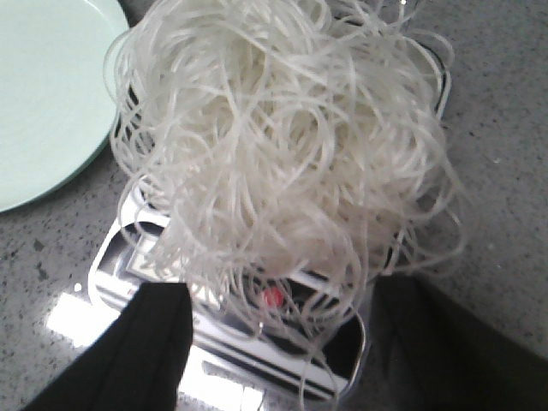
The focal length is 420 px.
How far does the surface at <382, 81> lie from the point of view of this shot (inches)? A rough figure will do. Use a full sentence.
The distance from the camera to the surface at <382, 81> is 7 inches.
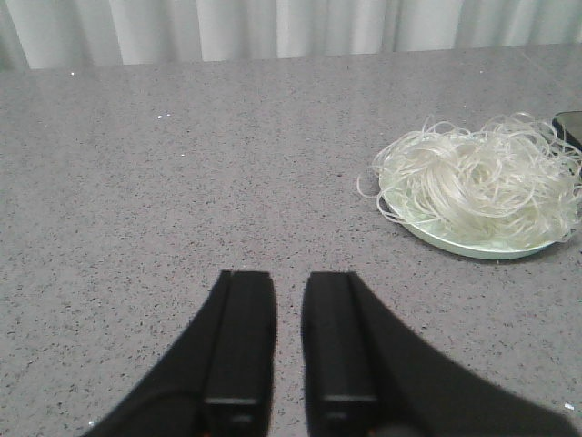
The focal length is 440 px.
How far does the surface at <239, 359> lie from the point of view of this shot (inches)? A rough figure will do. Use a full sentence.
The distance from the camera to the surface at <239, 359> is 3 inches.
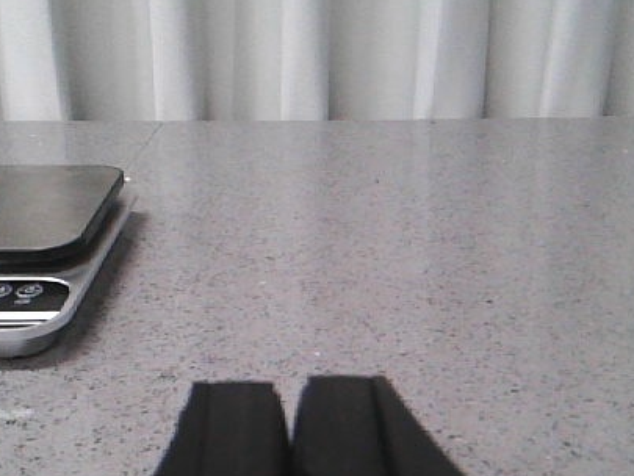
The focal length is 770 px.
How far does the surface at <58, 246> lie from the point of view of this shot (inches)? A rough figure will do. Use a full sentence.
The distance from the camera to the surface at <58, 246> is 15 inches.
